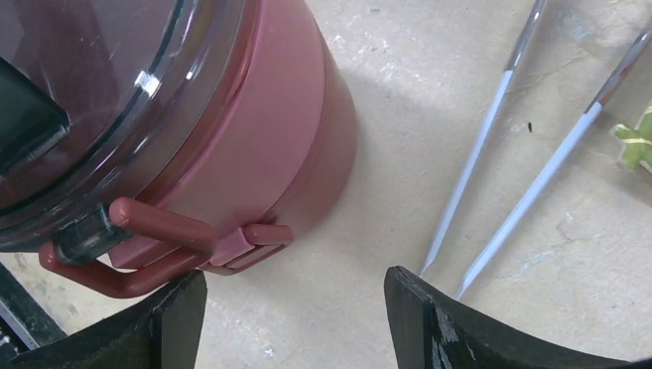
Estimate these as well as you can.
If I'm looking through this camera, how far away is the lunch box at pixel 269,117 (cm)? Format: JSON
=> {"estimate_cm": 12.9}
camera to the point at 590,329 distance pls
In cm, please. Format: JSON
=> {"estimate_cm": 22.4}
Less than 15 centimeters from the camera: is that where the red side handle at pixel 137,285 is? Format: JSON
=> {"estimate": true}
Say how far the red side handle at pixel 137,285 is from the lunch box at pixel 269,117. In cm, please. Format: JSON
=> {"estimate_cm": 6.2}
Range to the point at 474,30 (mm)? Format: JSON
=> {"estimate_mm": 268}
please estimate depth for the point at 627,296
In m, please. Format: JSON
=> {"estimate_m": 0.223}
